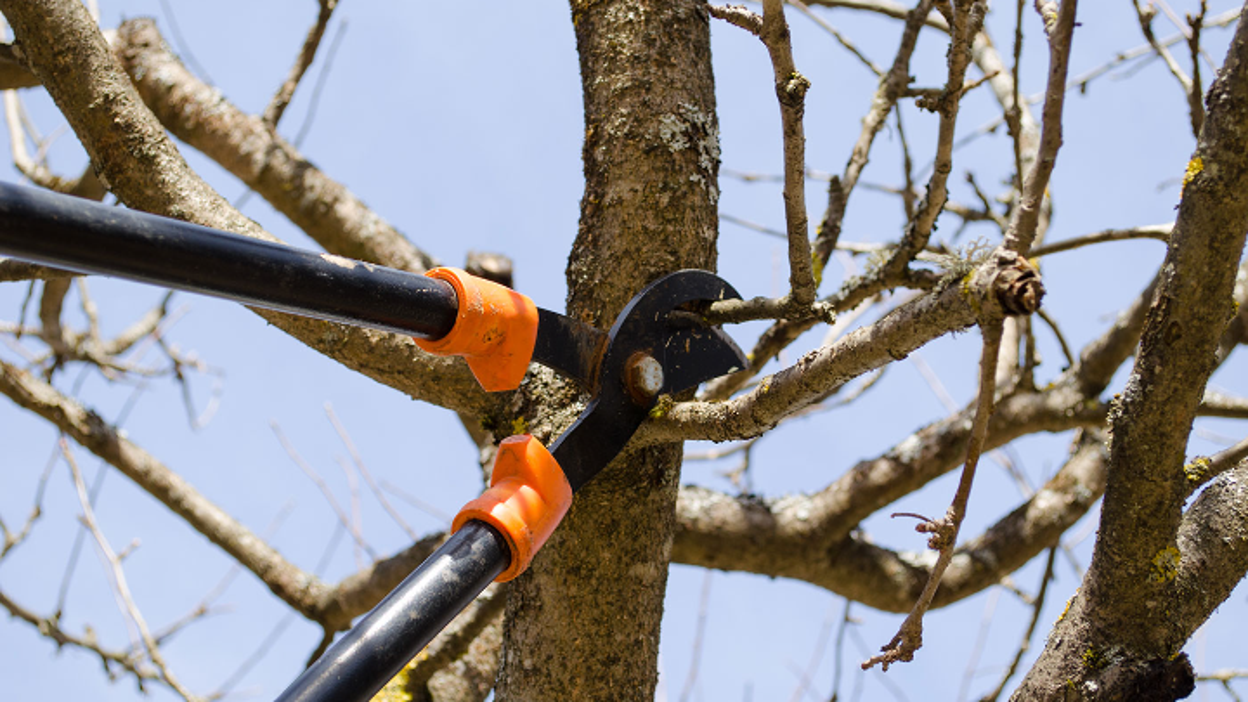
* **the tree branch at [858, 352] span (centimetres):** 15.2
